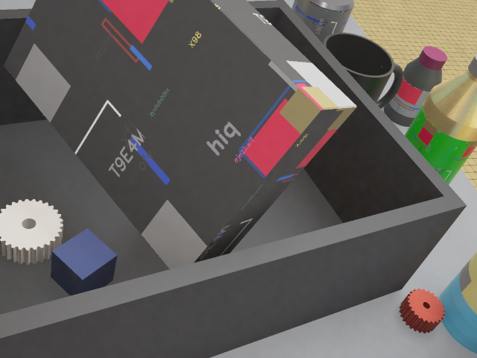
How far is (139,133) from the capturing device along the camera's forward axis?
15.99 inches

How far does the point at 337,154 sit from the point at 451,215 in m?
0.141

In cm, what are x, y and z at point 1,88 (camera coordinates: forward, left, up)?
(53.9, 21.6, 8.2)

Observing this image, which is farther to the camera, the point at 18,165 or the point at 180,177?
the point at 18,165

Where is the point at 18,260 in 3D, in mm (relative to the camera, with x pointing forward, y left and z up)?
(471, 175, -65)

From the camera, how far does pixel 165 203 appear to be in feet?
1.319

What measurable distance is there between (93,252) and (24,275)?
0.061m

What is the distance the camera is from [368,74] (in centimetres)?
67.8

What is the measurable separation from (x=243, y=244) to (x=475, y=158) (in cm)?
183.4

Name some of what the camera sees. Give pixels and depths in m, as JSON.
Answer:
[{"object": "gear", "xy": [30, 231], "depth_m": 0.471}]

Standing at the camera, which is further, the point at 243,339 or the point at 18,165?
the point at 18,165

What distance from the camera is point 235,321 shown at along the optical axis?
0.430 metres

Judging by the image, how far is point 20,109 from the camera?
56.6 cm

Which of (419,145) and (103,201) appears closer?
(103,201)

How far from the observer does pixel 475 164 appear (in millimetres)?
2132

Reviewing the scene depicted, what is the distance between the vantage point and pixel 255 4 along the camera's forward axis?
0.614m

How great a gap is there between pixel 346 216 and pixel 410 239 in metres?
0.120

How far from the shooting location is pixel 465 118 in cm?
55.5
